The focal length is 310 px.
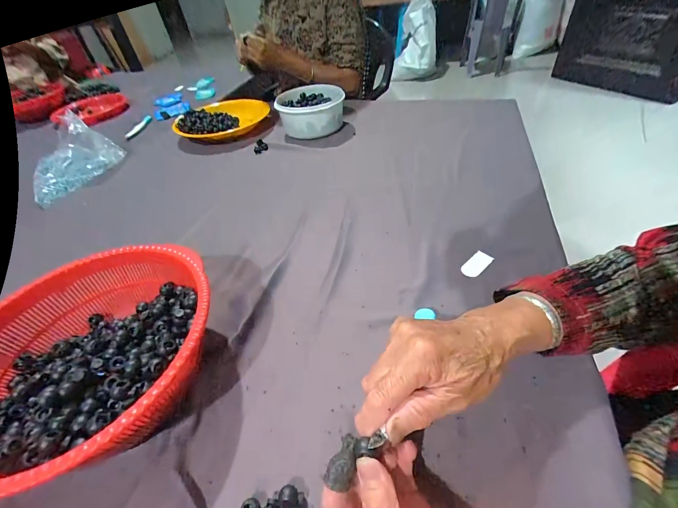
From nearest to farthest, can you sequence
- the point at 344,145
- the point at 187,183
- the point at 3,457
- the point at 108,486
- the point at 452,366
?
the point at 452,366 < the point at 3,457 < the point at 108,486 < the point at 344,145 < the point at 187,183

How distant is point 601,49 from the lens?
1872mm

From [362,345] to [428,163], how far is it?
712 millimetres

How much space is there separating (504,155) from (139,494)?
1.151 meters

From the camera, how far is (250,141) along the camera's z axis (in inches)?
30.25

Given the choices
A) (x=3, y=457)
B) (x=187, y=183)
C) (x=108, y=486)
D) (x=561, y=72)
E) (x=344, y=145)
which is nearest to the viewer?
(x=3, y=457)

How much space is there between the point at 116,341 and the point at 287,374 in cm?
16.7

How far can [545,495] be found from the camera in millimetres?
240

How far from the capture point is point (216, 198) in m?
1.188

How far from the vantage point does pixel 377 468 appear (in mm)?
201

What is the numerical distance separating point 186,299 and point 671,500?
421 millimetres

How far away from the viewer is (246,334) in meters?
0.363

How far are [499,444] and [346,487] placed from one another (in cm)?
14.7

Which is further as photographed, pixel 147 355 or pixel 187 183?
pixel 187 183

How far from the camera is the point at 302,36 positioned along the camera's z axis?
891mm

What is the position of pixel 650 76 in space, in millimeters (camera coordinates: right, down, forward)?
(1859, -1058, 1864)

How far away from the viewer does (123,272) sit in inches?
14.99

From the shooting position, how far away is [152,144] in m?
0.949

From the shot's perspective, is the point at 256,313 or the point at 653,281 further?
the point at 256,313

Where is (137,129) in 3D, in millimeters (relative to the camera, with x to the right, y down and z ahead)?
(-589, -363, 913)

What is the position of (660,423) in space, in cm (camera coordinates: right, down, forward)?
(27.3, 14.4, 26.6)

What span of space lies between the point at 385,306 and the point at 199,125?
65.8 cm

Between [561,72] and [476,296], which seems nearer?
[476,296]
